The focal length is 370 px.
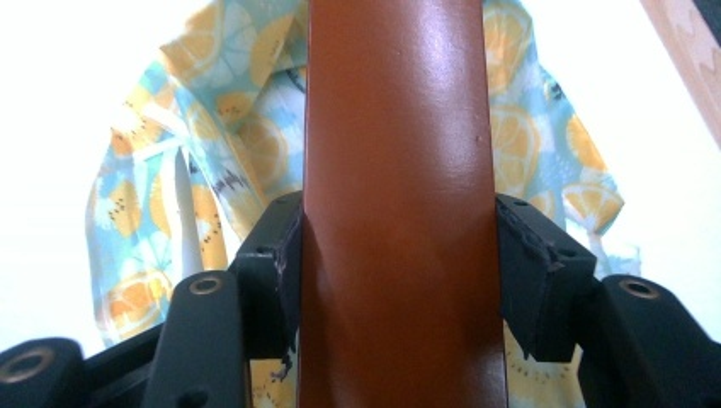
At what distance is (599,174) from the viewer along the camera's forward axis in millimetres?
199

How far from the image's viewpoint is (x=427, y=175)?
8.8 centimetres

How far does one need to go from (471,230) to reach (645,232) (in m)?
0.230

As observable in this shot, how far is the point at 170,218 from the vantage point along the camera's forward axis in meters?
0.191

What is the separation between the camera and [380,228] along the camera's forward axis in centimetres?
8.4

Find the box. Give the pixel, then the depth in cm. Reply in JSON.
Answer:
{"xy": [395, 211], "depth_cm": 8.5}

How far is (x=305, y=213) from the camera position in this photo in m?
0.087

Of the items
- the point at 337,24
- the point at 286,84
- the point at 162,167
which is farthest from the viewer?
the point at 286,84

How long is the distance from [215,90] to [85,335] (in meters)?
0.140

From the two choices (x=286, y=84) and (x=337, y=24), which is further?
(x=286, y=84)

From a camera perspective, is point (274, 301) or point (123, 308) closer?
point (274, 301)

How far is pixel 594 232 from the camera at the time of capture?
182mm

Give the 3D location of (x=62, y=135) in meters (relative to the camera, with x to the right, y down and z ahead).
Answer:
(-0.170, -0.039, 0.209)

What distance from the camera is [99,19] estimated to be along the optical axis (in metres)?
0.229

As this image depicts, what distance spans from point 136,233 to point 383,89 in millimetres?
167

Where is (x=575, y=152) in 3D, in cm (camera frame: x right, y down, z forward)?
(12.4, -2.9, 21.1)

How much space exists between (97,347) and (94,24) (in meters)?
0.191

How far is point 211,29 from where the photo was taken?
0.155 meters
